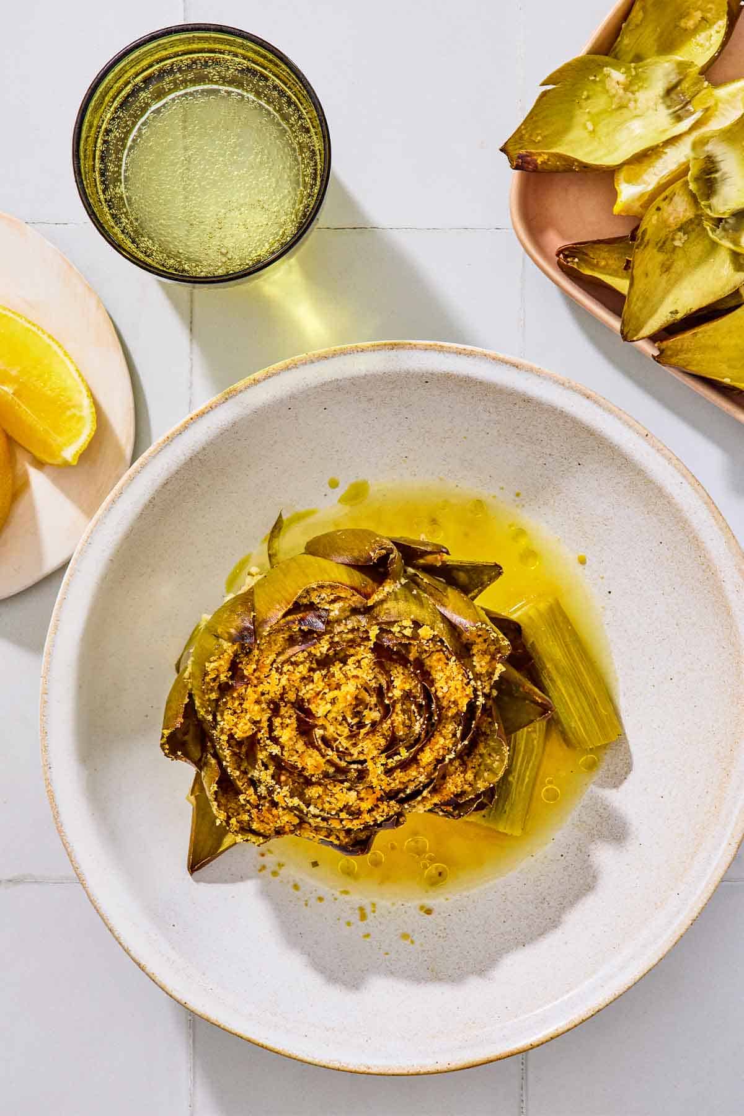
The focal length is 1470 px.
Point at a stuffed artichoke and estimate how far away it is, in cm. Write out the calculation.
Position in the image: (346, 694)
Endpoints: (172, 758), (513, 620)
Size in pixels = √((513 − 172)² + (758 − 620)²) = 368 px
Actual size ≈ 10.4 cm
Depth = focal length × actual size / size in pixels = 1470 × 10.4 / 368 = 41.5 cm
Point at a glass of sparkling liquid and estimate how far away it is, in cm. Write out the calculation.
Position in the image: (202, 153)
Endpoints: (126, 48), (278, 258)
Size in pixels = √((278 − 126)² + (258 − 48)²) = 259 px
Actual size ≈ 8.1 cm
Depth = focal length × actual size / size in pixels = 1470 × 8.1 / 259 = 46.0 cm
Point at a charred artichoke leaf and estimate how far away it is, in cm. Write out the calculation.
Position in the image: (608, 113)
Endpoints: (501, 149), (706, 82)
Size in pixels = √((706 − 501)² + (149 − 82)²) = 216 px
Actual size ≈ 6.5 cm
Depth = focal length × actual size / size in pixels = 1470 × 6.5 / 216 = 44.2 cm
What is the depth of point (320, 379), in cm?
44.7
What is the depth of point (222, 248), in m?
0.461
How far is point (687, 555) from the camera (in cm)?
45.7
